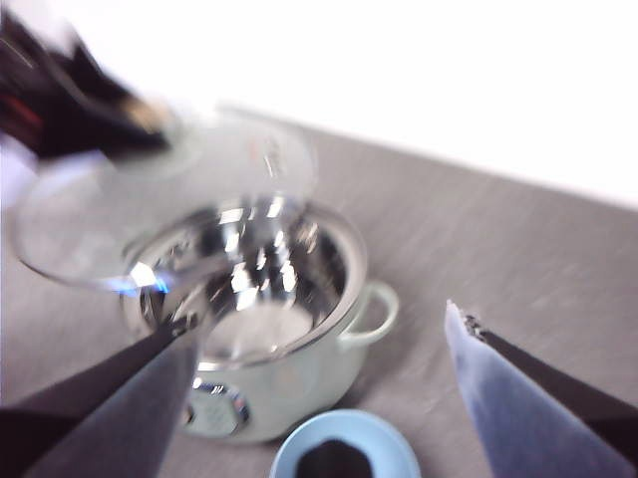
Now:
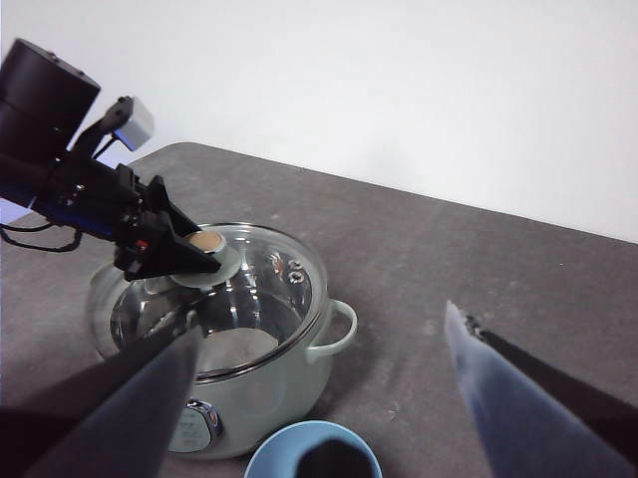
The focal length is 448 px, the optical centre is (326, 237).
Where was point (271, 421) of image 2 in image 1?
[302, 408]
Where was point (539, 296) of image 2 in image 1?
[599, 283]
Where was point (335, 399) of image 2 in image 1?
[370, 385]
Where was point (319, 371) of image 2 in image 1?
[353, 357]
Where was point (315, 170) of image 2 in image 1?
[355, 137]
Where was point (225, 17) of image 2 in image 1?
out of view
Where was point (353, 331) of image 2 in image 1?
[391, 317]
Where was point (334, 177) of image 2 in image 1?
[375, 145]
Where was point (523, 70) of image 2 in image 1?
[597, 26]
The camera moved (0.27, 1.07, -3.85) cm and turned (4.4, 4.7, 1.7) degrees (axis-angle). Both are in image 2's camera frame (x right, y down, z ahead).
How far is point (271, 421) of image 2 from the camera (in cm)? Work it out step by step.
Match in image 1: (302, 408)
Lens distortion: small
Corrected for the turn = (302, 408) rotated by (-4.4, -4.7, -1.7) degrees = (269, 451)
Disparity in y = 451 − 421 = 30 px
Pixels from centre = 451 − 237 = 214 px
Depth = (focal length × move down − pixels from centre × move ahead) ÷ disparity = (448 × 1.07 − 214 × (-3.85)) ÷ 30 = (479.36 − (-823.9)) ÷ 30 = 1303.26 ÷ 30 = 43.4 cm
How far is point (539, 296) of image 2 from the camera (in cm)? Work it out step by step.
Match in image 1: (599, 283)
Lens distortion: small
Corrected for the turn = (599, 283) rotated by (-4.4, -4.7, -1.7) degrees = (555, 308)
Disparity in x = 555 − 539 = 16 px
Pixels from centre = 555 − 326 = 229 px
Depth = (focal length × move right − pixels from centre × move ahead) ÷ disparity = (448 × 0.27 − 229 × (-3.85)) ÷ 16 = (120.96 − (-881.65)) ÷ 16 = 1002.61 ÷ 16 = 62.7 cm
